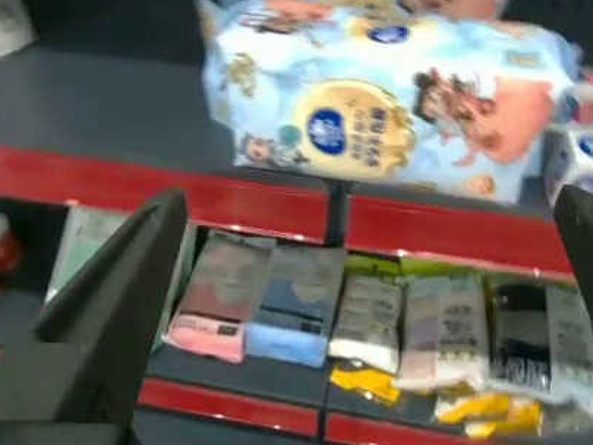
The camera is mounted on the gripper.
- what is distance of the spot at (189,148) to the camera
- 38.6 centimeters.
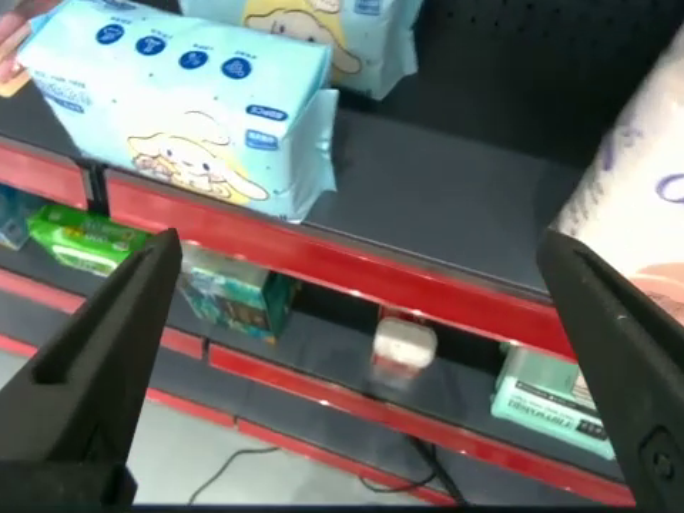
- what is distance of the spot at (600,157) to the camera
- 28.0 centimeters.
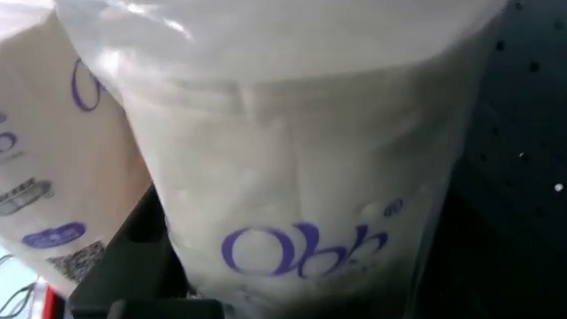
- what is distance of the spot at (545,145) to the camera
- 20.4 centimeters.
